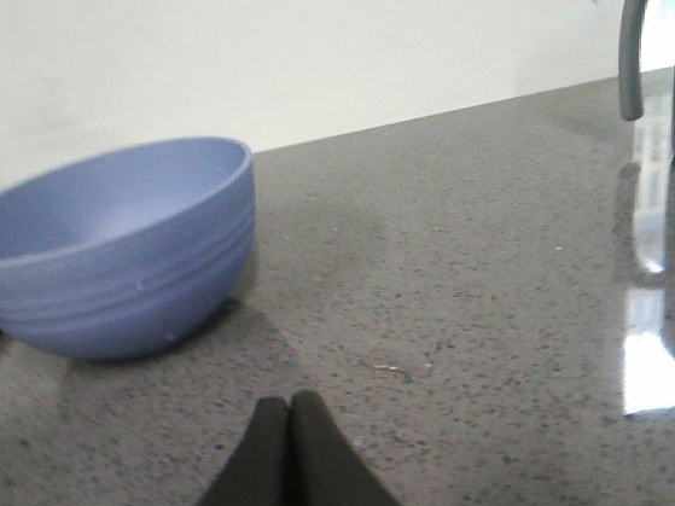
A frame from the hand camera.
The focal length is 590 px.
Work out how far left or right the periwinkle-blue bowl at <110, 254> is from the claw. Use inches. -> My estimate is 2.6 inches to the left.
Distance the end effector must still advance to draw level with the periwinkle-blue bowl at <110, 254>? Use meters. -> Still 0.110 meters.
